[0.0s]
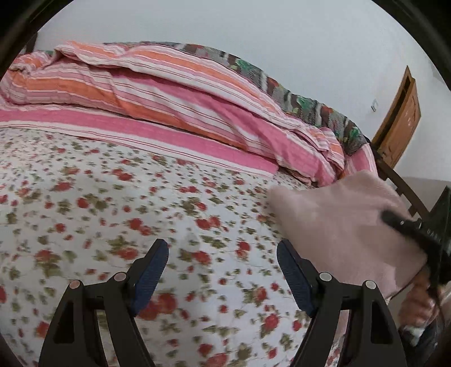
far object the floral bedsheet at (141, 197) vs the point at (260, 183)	The point at (260, 183)
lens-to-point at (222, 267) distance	19 centimeters
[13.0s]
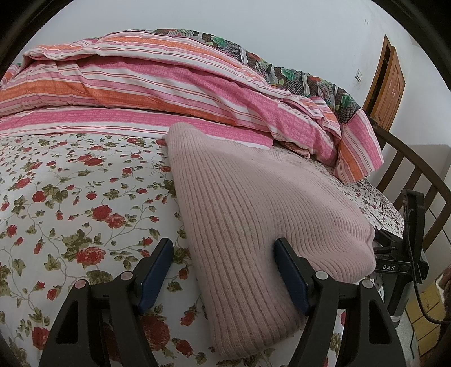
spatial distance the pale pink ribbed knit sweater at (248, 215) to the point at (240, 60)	51 centimeters
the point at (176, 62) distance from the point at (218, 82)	11 centimeters
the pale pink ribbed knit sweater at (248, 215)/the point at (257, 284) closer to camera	The point at (257, 284)
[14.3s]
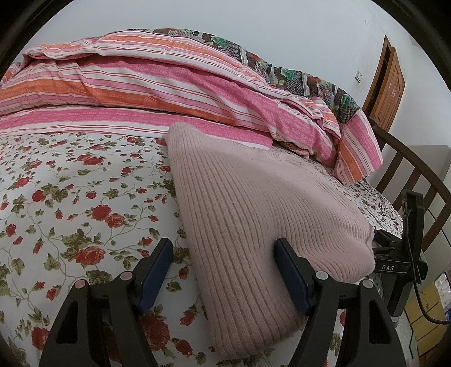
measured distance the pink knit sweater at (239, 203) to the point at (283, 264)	5 centimeters
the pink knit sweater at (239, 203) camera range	12 centimeters
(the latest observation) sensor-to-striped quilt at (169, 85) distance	29 centimeters
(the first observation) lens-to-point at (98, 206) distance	18 centimeters
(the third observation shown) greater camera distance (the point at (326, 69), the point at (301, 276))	The point at (326, 69)
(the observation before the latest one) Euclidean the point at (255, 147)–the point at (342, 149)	40 centimeters
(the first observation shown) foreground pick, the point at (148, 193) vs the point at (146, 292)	The point at (146, 292)
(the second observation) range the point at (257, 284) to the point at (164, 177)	16 centimeters
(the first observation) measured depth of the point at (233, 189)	35 centimeters
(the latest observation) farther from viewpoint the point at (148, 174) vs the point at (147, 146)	The point at (147, 146)
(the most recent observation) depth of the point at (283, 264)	9 centimeters
